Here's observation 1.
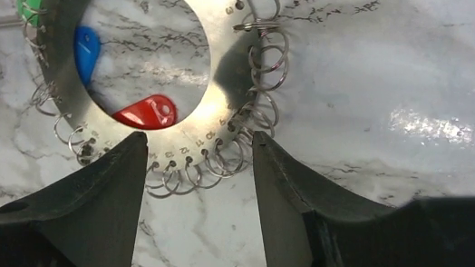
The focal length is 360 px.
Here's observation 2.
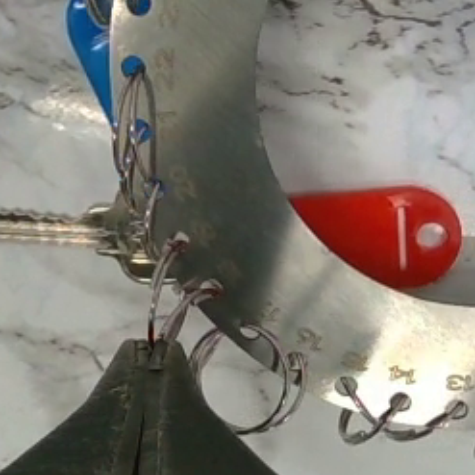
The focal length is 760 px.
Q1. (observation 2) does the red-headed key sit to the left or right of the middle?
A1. right

